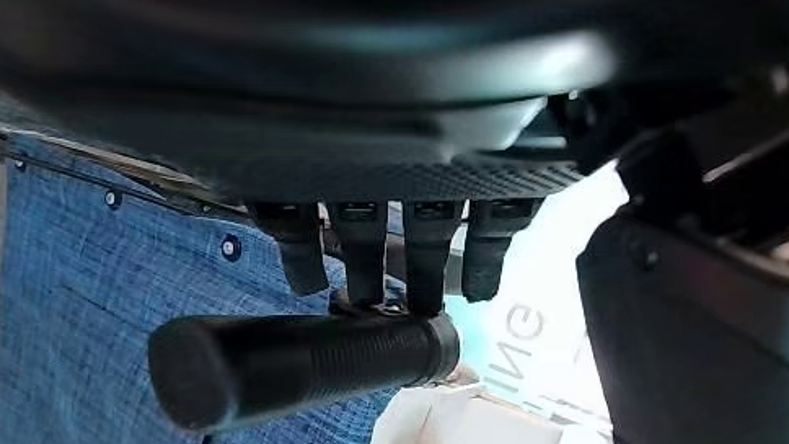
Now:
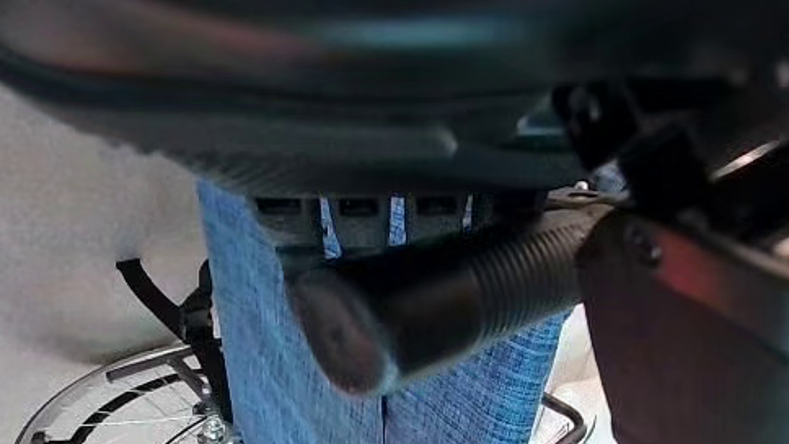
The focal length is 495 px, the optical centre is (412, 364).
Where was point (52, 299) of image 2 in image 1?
out of view
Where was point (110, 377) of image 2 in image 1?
out of view
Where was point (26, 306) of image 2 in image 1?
out of view
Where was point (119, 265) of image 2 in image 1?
out of view
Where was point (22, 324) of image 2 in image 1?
out of view
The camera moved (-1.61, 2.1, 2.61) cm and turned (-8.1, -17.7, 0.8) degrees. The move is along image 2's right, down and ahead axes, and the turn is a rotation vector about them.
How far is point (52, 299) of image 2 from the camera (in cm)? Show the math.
In image 1: out of view, so can't triangulate
Estimated depth ≈ 72.4 cm
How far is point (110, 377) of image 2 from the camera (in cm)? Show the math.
In image 1: out of view, so can't triangulate
Estimated depth ≈ 80.4 cm
